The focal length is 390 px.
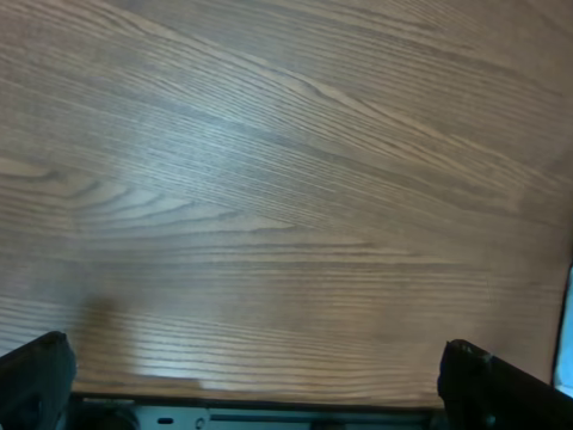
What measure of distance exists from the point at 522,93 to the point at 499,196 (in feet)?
0.490

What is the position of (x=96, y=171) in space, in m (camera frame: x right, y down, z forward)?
(-0.179, -0.041, 0.350)

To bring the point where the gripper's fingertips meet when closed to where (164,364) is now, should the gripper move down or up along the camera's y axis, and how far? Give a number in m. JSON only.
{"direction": "down", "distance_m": 0.121}

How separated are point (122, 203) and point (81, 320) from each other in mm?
118

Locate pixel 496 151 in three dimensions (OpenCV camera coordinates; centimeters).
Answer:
(29.1, -8.9, 56.0)

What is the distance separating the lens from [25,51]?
0.319 meters

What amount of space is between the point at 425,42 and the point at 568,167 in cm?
32.7

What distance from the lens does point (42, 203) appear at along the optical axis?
0.333 meters

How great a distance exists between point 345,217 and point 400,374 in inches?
9.06

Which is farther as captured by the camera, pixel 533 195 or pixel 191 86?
pixel 533 195

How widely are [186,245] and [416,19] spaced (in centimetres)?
38.8

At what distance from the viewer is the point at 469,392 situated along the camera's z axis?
3.38 inches

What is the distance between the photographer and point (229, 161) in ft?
1.324

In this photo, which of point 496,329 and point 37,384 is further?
point 496,329

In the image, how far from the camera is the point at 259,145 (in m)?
0.416

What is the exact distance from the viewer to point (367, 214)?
1.576ft

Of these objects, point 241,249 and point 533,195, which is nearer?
point 241,249

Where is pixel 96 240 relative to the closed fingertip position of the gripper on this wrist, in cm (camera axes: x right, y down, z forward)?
(-17.3, -1.0, 26.0)

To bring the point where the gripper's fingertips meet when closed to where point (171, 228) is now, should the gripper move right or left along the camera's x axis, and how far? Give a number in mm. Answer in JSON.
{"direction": "left", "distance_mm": 108}

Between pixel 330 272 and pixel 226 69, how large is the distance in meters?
0.255

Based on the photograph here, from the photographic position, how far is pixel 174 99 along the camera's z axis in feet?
1.231

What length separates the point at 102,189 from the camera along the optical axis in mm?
353

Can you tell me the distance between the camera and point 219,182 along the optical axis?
1.313 ft

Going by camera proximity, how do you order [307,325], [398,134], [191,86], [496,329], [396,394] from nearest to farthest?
[191,86], [307,325], [398,134], [396,394], [496,329]

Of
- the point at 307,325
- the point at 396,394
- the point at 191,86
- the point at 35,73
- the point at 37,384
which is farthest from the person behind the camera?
the point at 396,394

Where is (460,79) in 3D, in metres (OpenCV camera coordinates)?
(0.226, -0.178, 0.523)

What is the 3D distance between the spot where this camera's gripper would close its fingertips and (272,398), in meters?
0.394
